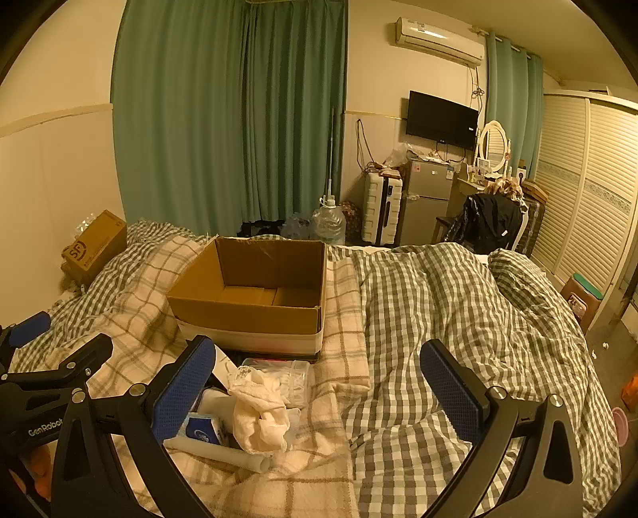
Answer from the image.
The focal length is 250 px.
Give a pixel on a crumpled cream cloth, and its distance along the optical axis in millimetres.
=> (x=261, y=413), 206 mm
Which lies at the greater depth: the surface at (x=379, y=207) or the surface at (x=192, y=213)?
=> The surface at (x=379, y=207).
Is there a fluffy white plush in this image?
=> Nope.
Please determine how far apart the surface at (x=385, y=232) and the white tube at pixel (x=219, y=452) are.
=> About 1989 mm.
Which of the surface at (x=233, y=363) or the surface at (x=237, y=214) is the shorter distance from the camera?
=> The surface at (x=233, y=363).
